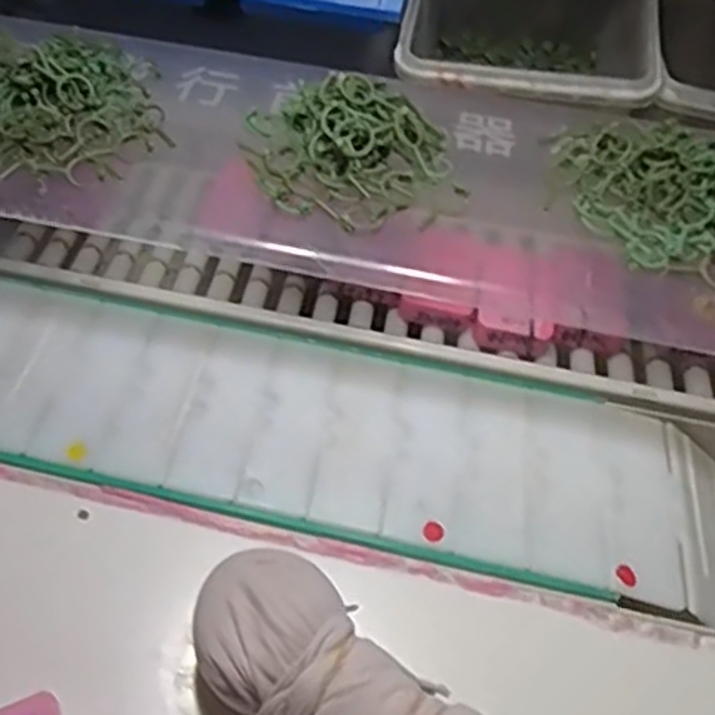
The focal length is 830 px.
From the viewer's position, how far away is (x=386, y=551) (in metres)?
0.439

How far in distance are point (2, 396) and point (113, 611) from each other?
0.143 meters

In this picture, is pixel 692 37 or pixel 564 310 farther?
pixel 692 37

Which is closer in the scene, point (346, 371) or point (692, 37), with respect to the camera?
point (346, 371)

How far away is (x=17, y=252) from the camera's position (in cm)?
54.3

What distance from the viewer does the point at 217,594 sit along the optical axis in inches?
14.58

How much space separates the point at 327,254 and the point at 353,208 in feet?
0.099

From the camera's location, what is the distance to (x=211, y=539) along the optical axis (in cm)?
42.9

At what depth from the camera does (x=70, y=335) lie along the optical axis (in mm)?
490

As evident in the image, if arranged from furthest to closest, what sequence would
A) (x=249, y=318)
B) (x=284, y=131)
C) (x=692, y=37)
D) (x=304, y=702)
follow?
(x=692, y=37) > (x=249, y=318) > (x=284, y=131) > (x=304, y=702)

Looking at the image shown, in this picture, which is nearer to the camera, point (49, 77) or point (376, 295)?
point (49, 77)

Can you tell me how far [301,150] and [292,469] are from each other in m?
0.176

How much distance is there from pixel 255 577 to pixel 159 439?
118 mm

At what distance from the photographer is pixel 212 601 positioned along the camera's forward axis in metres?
0.368

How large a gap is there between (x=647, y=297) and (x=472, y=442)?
0.170m

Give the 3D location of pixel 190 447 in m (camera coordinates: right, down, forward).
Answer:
(-0.091, 0.048, 0.454)

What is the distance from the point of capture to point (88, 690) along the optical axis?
0.375 m

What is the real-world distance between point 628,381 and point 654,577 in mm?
131

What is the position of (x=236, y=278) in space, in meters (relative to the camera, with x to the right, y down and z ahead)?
(-0.081, -0.053, 0.544)

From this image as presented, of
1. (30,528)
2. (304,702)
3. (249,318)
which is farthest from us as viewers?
(249,318)

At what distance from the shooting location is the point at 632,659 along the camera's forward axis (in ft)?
1.420

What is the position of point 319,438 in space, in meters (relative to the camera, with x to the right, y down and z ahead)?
(-0.022, 0.043, 0.465)

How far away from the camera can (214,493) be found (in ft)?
1.449
